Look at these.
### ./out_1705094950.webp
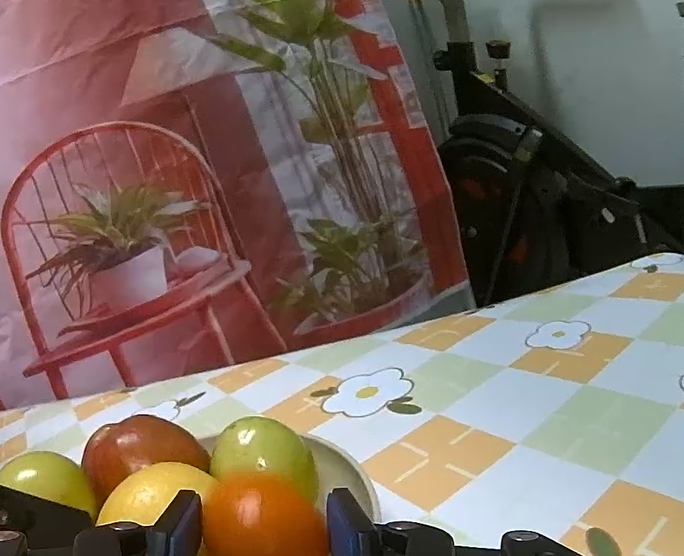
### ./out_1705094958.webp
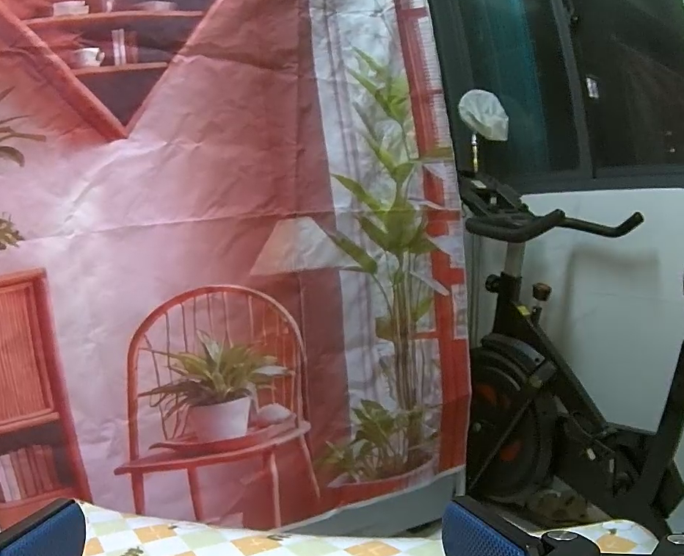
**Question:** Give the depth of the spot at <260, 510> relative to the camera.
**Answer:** Estimated at 119.8 centimetres.

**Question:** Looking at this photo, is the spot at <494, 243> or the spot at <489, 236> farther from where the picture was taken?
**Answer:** The spot at <494, 243>, it's more distant.

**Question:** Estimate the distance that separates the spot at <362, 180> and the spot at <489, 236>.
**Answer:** Straight line: 33.4 centimetres.

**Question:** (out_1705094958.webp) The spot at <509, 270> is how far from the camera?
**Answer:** Approximately 149.6 centimetres.

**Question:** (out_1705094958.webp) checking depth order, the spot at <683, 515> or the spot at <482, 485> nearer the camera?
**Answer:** It looks like the spot at <683, 515> is nearer.

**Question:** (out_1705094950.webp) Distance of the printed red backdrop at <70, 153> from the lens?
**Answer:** I'd estimate 86.6 centimetres.

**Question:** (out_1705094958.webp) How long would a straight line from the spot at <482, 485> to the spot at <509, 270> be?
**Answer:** Around 66.3 centimetres, point to point.

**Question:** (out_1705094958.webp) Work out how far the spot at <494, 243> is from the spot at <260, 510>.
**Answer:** Looks like 98.4 centimetres.

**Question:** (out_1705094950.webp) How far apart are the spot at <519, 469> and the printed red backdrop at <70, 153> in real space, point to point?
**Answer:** About 90.4 centimetres, straight-line.

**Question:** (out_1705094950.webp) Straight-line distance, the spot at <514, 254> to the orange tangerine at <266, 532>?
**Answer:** Estimated: 123.2 centimetres.

